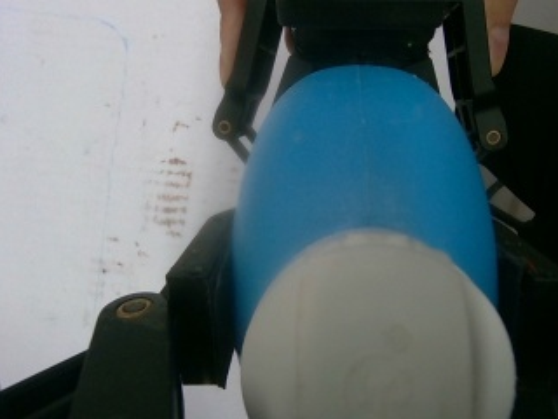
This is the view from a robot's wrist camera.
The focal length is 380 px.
Is the point at x=550, y=292 located more distant from the camera compared to the point at x=379, y=32? Write 1 for yes and 0 for no. Answer: 0
Between the point at x=124, y=346 and the point at x=504, y=110, which is nearer the lens? Answer: The point at x=124, y=346
Tell me how far into the scene the point at x=520, y=269 sits, measured from the camera. Answer: 0.071 m
